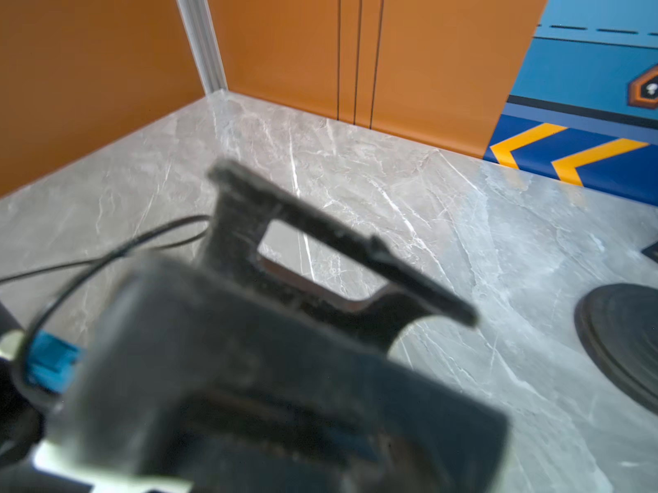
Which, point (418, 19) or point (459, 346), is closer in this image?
point (459, 346)

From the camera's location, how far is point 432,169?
0.419 metres

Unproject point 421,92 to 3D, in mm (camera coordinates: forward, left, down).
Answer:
(454, -149, -235)

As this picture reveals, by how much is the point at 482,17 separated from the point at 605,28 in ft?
0.417

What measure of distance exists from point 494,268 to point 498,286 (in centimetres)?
2.3

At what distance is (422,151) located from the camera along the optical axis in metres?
0.450

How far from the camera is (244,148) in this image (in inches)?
18.33

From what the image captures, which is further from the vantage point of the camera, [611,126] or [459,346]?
[611,126]

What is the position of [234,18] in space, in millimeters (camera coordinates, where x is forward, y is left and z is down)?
(542, 193, -430)

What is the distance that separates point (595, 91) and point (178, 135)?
62.6 cm

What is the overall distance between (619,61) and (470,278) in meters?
0.293

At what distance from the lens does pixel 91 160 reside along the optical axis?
1.493ft

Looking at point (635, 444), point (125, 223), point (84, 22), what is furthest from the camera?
point (84, 22)

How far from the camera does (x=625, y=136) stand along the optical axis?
36.4cm

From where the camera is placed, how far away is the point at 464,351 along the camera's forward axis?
24.7 cm

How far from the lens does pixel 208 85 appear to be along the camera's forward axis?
2.160 ft

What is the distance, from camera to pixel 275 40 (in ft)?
1.731
